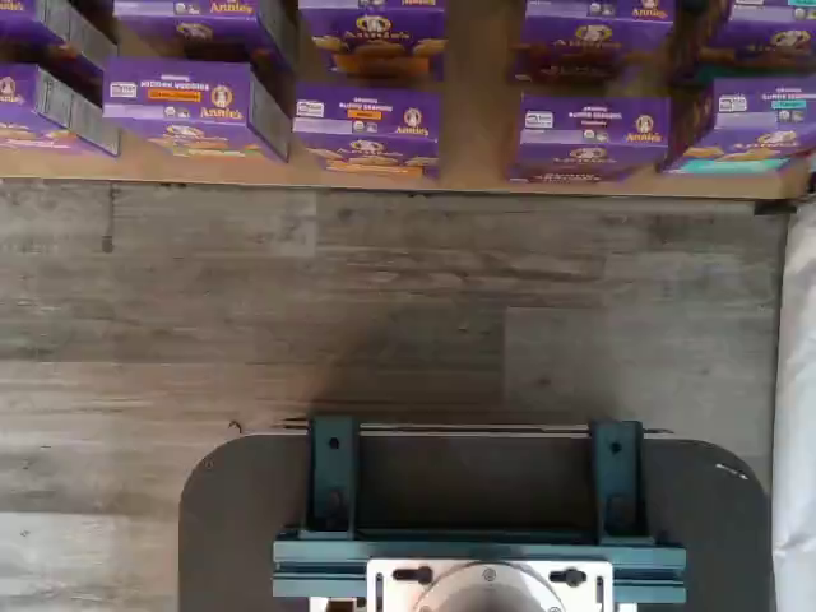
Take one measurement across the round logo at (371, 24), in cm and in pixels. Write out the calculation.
Real size ≈ 3.3 cm
Edge pixels: (357, 24), (390, 24)
Apparent size = 390 − 357 = 33 px
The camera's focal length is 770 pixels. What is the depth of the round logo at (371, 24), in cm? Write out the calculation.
Distance from the camera = focal length × real size ÷ apparent size = 770 × 3.3 ÷ 33 = 77.0 cm
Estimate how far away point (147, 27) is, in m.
0.769
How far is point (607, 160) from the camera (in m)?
0.780
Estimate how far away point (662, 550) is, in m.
0.597
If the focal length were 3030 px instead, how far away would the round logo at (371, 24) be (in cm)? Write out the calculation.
Distance from the camera = focal length × real size ÷ apparent size = 3030 × 3.3 ÷ 33 = 303.0 cm
